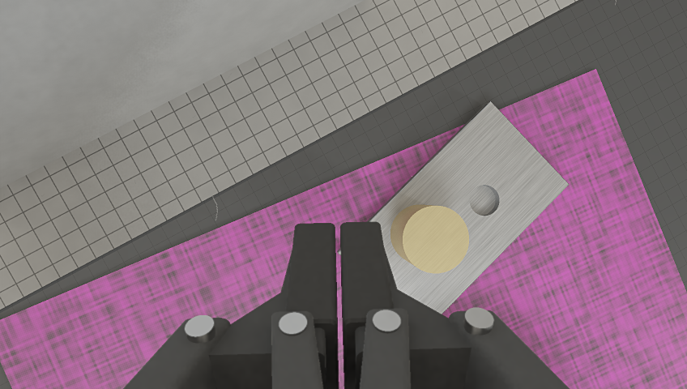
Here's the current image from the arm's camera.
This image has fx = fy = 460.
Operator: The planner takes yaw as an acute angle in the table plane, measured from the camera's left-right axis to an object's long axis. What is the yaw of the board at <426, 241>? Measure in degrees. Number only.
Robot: 44
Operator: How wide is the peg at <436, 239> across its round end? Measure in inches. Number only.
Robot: 1.3
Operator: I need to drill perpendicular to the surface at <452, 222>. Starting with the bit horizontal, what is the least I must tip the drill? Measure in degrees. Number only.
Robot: 90
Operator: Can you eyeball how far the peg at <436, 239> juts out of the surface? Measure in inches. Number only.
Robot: 1.4
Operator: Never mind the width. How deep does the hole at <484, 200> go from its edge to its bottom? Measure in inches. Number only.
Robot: 0.2
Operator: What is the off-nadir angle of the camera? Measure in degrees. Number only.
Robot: 4
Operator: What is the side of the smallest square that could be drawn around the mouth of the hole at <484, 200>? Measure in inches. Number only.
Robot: 0.7
